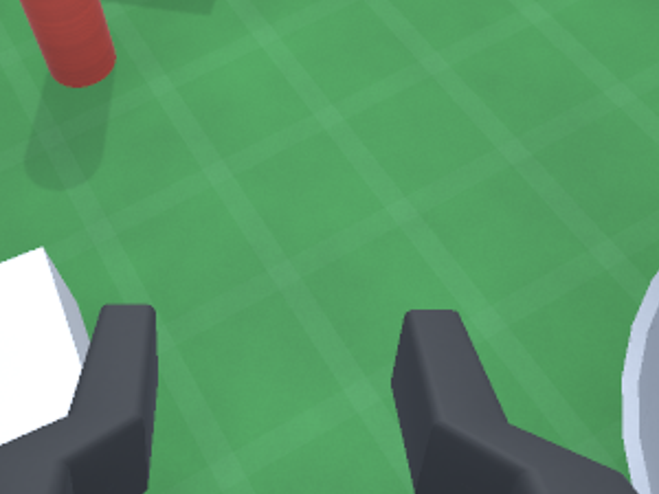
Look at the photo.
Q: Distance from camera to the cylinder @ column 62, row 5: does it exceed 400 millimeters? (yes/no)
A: no
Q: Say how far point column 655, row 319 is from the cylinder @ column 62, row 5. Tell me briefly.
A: Looks like 162 millimeters.
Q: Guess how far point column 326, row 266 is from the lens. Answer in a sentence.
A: It's 214 millimeters away.
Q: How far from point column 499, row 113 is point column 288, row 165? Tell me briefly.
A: About 62 millimeters apart.
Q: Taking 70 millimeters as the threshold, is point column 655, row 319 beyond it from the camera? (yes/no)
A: yes
